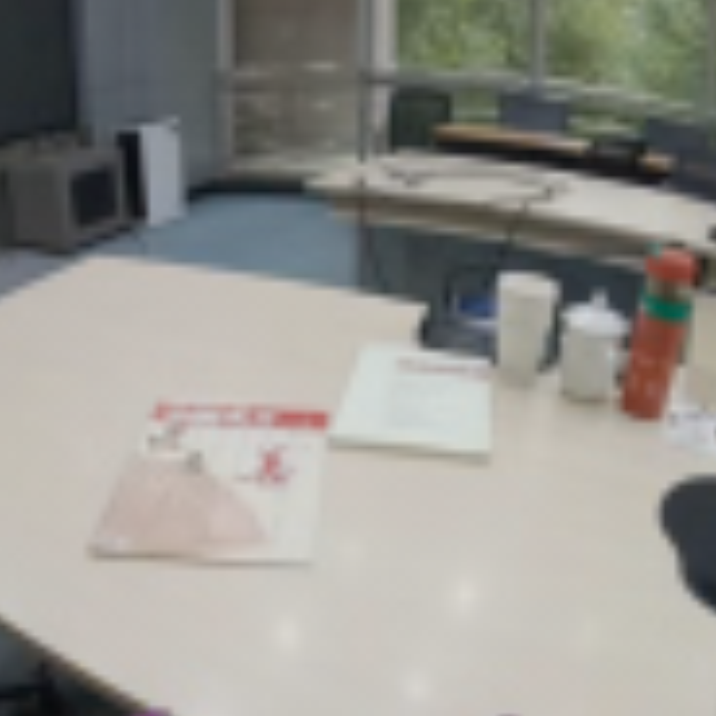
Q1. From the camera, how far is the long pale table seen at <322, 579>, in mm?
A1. 571

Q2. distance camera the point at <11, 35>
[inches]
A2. 146.2

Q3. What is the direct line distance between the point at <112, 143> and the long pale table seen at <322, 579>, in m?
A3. 4.654

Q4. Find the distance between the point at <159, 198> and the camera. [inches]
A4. 180.0

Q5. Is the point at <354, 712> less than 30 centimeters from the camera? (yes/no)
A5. No

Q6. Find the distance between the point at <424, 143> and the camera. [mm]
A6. 4688

